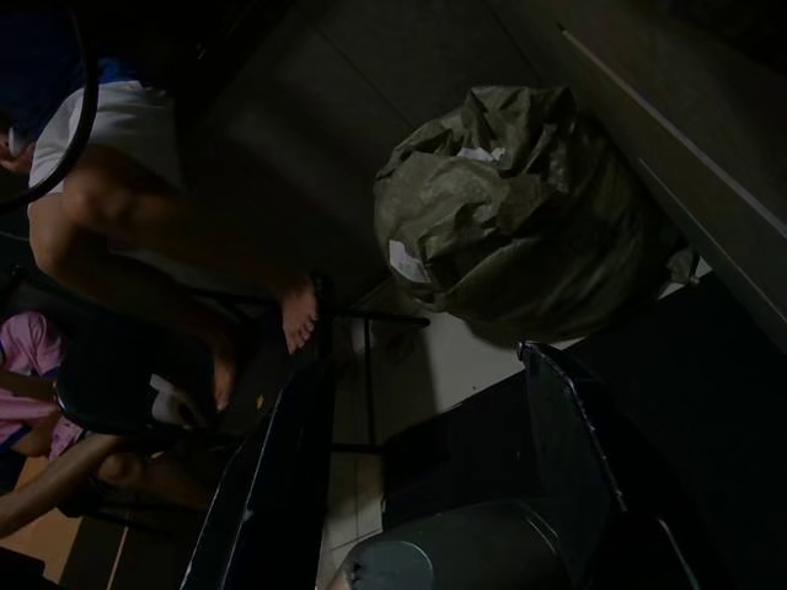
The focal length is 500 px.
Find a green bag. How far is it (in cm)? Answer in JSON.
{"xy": [529, 209], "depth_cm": 83.4}
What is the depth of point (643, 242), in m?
0.90
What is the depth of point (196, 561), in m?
0.06
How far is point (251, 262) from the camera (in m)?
1.10
